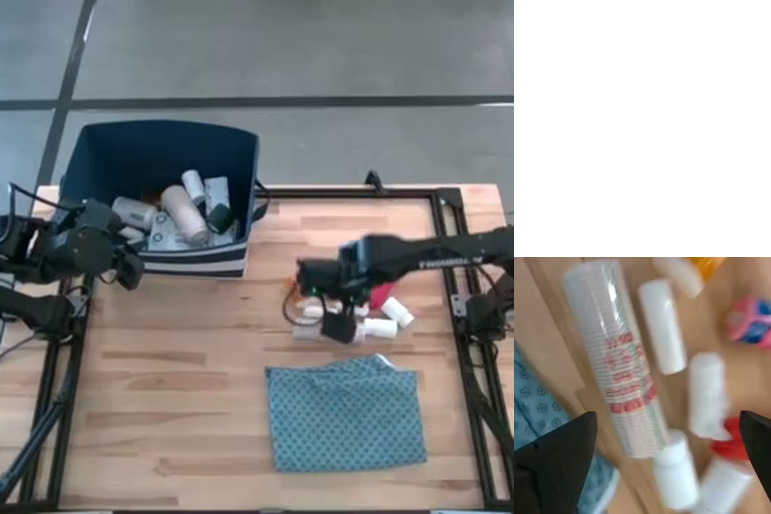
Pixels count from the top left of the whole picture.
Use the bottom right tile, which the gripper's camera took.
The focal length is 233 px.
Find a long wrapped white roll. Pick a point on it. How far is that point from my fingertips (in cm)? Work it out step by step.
Where the fingertips would meet: at (675, 425), depth ≈ 10.9 cm
Long wrapped white roll: at (615, 357), depth ≈ 17.3 cm
Forward = object depth - fingertip depth = 17.3 - 10.9 = 6.4 cm
Right of the fingertips ≈ -3.9 cm
Down from the fingertips ≈ -4.0 cm
Distance = sqrt(forward^2 + right^2 + down^2) = sqrt(6.4^2 + (-3.9)^2 + (-4.0)^2) = 8.5 cm
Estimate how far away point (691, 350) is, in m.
0.220
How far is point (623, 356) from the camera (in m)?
0.174
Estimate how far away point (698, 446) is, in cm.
24.9
